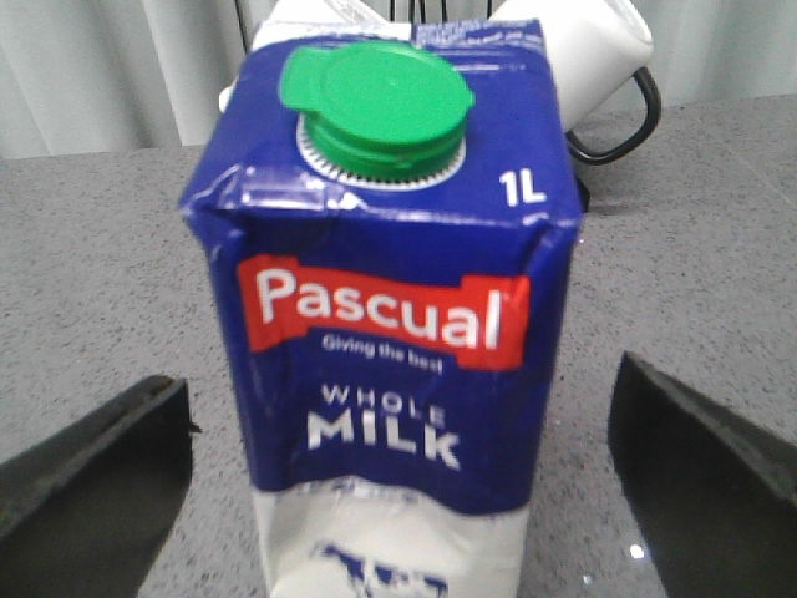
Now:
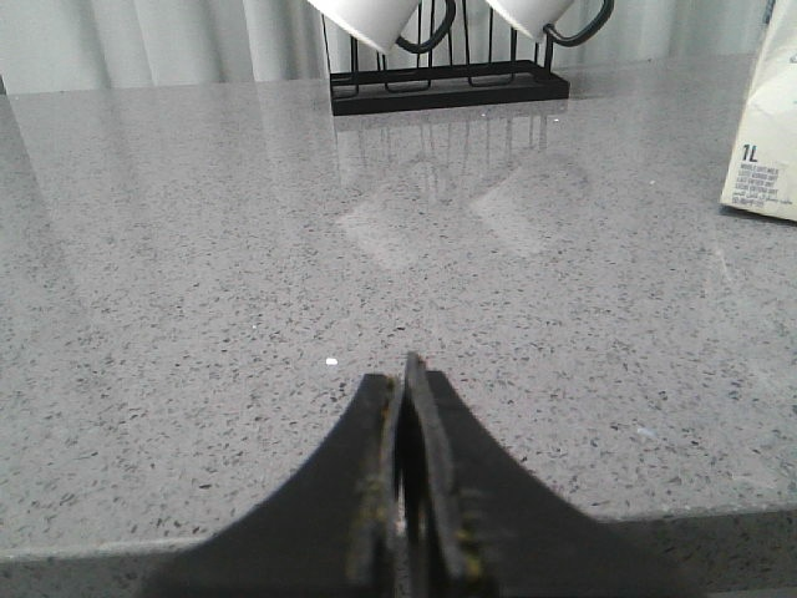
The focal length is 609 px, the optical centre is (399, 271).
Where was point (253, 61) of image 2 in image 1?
[177, 121]
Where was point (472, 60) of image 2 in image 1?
hidden
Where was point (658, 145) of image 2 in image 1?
[726, 366]
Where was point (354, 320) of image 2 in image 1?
out of view
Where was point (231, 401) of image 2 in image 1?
out of view
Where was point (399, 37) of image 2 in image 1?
hidden
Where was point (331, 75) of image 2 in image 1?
hidden
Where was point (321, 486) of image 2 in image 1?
on the gripper
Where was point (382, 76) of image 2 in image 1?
hidden
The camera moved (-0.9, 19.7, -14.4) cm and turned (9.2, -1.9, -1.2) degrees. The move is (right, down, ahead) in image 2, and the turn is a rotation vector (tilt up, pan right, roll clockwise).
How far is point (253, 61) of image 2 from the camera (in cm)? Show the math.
In image 1: (177, 121)
Lens distortion: small
With the camera's turn undone = (177, 121) rotated by (-9.2, 1.9, 1.2) degrees = (207, 218)
Parallax in y = 218 - 61 = 157 px
Pixels from centre = 218 - 271 = -53 px
Depth = (focal length · move down - pixels from centre · move ahead) / parallax = (609 · 19.7 - (-53) · (-14.4)) / 157 = (11997.3 - 763.2) / 157 = 11234.1 / 157 = 71.6 cm
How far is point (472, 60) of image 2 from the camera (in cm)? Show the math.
In image 1: hidden, so can't triangulate
Estimated depth ≈ 72.4 cm
